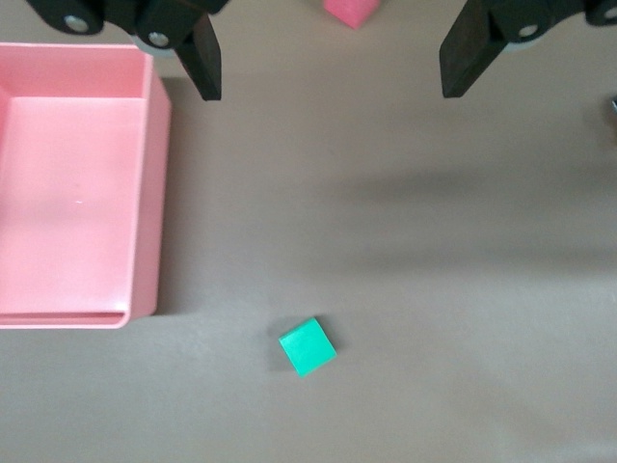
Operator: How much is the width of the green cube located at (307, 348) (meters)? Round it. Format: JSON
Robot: {"value_m": 0.05}
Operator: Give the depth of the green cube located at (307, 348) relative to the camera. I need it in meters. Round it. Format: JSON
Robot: {"value_m": 0.42}
